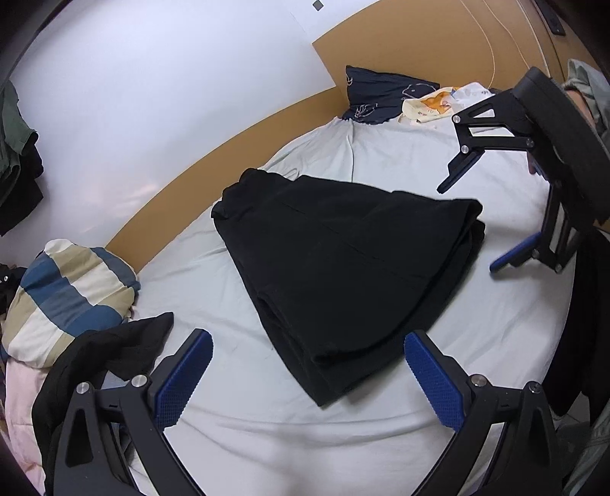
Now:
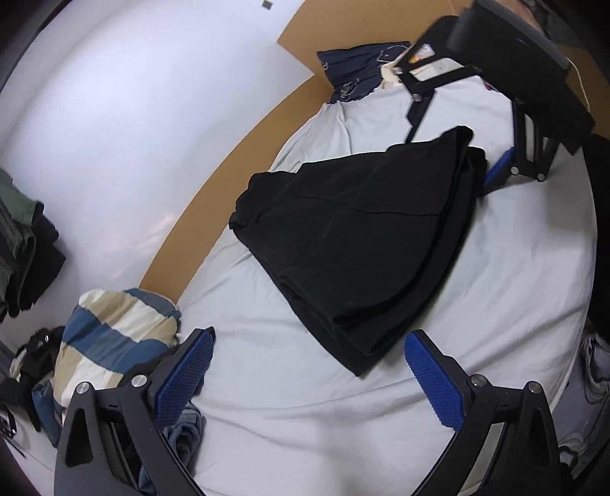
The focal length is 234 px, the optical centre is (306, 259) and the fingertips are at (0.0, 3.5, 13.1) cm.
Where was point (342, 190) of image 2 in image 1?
[337, 217]
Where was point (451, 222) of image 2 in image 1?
[439, 287]
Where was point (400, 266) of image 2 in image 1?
[382, 316]
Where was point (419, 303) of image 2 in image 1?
[390, 357]
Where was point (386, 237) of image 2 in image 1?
[374, 283]
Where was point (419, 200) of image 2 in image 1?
[415, 258]
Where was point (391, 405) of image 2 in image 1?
[347, 440]
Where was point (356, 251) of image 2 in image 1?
[342, 287]
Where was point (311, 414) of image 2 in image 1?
[269, 432]
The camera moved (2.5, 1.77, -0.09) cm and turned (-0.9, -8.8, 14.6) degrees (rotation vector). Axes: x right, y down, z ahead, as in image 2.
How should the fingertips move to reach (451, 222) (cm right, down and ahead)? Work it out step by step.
Match in image 1: (439, 287)
Lens distortion: too large to triangulate
Depth by eye ~ 16.0 cm
Right of the camera ~ 11.7 cm
Down from the camera ~ -2.9 cm
From the fingertips = (right, down, depth) - fingertips = (11.7, -2.9, 16.0) - (0.0, 3.5, 13.1) = (11.7, -6.4, 2.9) cm
Is that point where the fingertips would close? no
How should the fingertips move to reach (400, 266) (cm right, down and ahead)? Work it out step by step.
Match in image 1: (382, 316)
Lens distortion: small
Corrected for the turn = (382, 316) rotated by (0.9, 8.8, -14.6) degrees = (436, 289)
Disparity in x = 436 - 400 = 36 px
Pixels from centre = 436 - 306 = 130 px
Depth = (focal length * move right - pixels from centre * move ahead) / disparity = (234 * 2.5 - 130 * (-0.09)) / 36 = (585 - (-11.7)) / 36 = 596.7 / 36 = 16.6 cm
Right of the camera ~ 7.1 cm
Down from the camera ~ 0.5 cm
From the fingertips = (right, down, depth) - fingertips = (7.1, 0.5, 16.6) - (0.0, 3.5, 13.1) = (7.1, -3.0, 3.5) cm
Is that point where the fingertips would close? no
